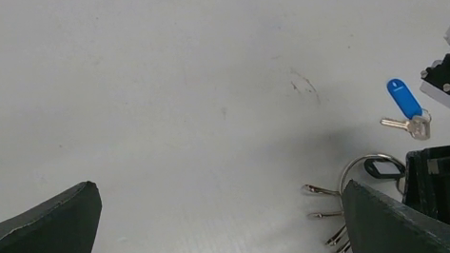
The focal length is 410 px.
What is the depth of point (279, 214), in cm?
34.6
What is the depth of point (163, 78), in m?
0.372
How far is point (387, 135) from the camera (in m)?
0.400
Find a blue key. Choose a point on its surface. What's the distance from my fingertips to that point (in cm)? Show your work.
Where the fingertips would meet: pixel (223, 190), depth ≈ 14.9 cm
Blue key: pixel (402, 97), depth ≈ 42.0 cm
Forward = object depth - fingertip depth = 42.0 - 14.9 = 27.1 cm
Right of the fingertips ≈ 18.0 cm
Down from the fingertips ≈ -6.1 cm
Straight-line distance = sqrt(forward^2 + right^2 + down^2) = sqrt(27.1^2 + 18.0^2 + (-6.1)^2) = 33.1 cm
